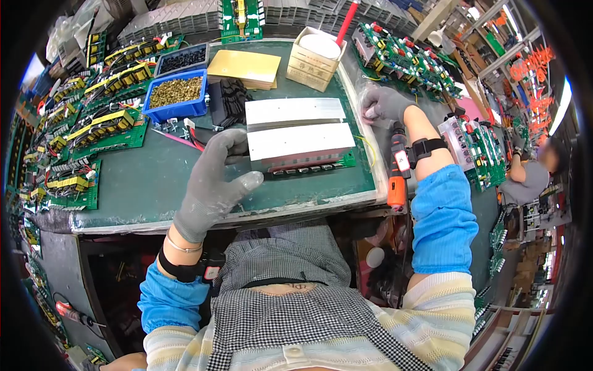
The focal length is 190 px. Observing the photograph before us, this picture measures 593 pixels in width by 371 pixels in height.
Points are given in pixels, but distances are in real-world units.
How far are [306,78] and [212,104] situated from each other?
22.4 centimetres

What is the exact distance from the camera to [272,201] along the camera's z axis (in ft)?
1.128

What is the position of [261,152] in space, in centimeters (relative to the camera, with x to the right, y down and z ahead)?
(-4.9, -4.5, 27.1)

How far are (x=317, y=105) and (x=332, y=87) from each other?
18.7 centimetres

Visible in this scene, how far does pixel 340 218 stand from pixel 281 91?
60.9 centimetres

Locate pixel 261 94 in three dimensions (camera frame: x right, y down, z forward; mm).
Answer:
(-76, -202, 399)

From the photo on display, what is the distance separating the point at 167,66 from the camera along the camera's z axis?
0.334 metres

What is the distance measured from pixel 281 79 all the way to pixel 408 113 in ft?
1.014

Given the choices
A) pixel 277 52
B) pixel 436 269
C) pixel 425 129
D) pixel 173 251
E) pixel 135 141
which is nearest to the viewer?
pixel 436 269

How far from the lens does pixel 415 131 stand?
28.3 cm

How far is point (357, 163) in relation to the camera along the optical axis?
0.398 m

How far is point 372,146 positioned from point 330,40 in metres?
0.280

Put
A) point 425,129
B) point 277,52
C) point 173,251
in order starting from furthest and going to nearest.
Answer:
point 277,52, point 425,129, point 173,251

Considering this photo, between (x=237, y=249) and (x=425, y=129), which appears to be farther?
(x=237, y=249)

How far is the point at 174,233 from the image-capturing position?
0.227 m

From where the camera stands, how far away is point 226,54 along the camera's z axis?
36.8cm

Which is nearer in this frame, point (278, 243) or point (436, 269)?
point (436, 269)

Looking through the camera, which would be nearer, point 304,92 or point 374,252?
point 304,92

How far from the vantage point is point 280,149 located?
0.278 meters

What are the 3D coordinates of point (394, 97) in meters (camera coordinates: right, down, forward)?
(0.205, -0.176, 0.323)

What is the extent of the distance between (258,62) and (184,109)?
20.3 centimetres

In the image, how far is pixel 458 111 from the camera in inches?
16.09

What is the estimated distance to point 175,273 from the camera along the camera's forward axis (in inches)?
8.86
